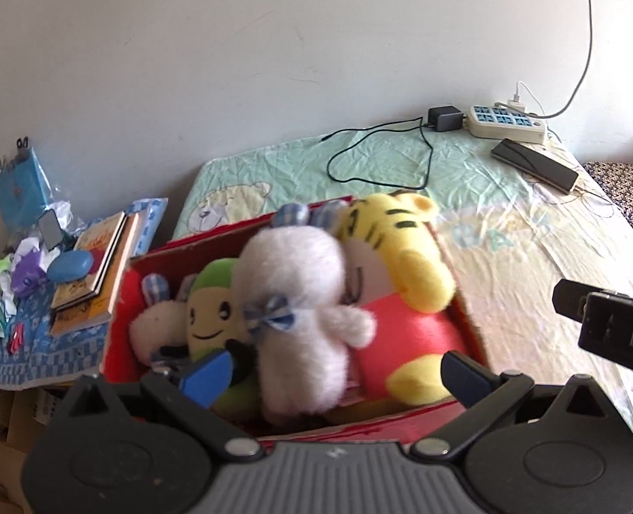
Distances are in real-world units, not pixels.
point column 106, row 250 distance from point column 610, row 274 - 81.1 centimeters
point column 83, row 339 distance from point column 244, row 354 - 40.5 centimeters
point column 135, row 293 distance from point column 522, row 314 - 41.9 centimeters
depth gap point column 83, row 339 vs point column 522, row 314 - 11.7 centimeters
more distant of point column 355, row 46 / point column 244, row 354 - point column 355, row 46
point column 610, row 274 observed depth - 30.2 centimeters
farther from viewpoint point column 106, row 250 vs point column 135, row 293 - point column 106, row 250
